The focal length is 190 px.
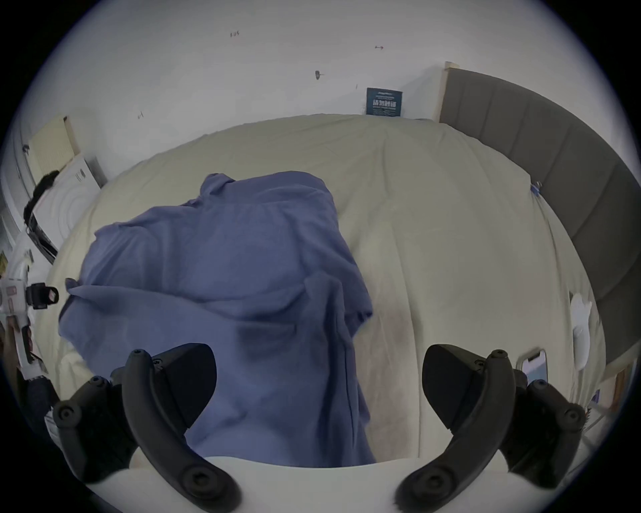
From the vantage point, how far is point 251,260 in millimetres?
198

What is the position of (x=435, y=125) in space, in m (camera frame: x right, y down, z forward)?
(0.456, -0.521, 0.540)

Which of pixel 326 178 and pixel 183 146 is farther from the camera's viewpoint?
pixel 183 146

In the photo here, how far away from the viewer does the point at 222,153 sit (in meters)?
0.428

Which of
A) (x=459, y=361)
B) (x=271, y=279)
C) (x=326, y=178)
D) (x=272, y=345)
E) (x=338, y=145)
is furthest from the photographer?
(x=338, y=145)

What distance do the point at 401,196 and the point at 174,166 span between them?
63.8 cm

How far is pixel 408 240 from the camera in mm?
212

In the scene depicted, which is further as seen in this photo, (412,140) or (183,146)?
(183,146)

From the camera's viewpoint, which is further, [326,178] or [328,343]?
[326,178]

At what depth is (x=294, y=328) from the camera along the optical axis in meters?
0.156

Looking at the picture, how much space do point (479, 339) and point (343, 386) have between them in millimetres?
147

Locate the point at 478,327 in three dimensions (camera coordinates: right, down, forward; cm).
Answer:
(16.6, 7.4, 14.5)

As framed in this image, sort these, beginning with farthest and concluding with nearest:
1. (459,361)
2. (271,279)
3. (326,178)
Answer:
1. (326,178)
2. (271,279)
3. (459,361)

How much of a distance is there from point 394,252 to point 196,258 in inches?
9.61

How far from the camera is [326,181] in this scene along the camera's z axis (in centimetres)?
28.9

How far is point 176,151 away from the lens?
21.88 inches

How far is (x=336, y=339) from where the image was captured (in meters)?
0.146

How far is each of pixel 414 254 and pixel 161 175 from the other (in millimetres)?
684

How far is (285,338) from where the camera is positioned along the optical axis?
0.493ft

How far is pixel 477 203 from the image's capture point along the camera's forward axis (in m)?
0.246

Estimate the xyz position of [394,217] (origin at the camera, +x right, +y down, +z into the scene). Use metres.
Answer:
(0.097, -0.052, 0.235)

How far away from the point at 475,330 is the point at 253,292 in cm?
23.2

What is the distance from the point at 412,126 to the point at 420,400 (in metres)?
0.719
